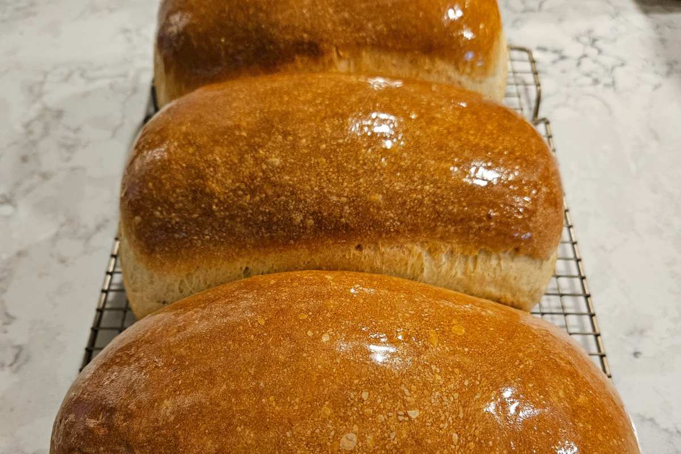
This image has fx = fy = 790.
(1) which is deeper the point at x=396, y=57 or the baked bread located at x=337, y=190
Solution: point at x=396, y=57
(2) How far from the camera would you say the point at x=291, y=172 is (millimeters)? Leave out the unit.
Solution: 402
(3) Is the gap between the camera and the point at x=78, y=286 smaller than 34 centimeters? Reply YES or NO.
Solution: NO.
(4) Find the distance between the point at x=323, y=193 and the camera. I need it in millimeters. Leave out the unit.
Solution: 401
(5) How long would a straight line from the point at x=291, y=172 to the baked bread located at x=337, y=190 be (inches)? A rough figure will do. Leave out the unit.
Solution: 1
